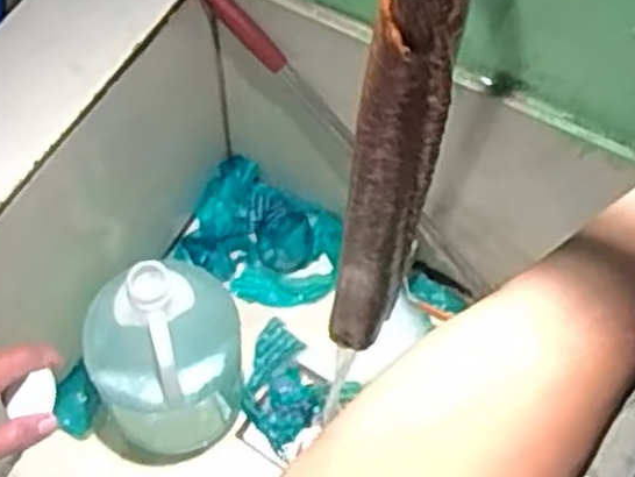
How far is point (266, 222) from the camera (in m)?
1.042
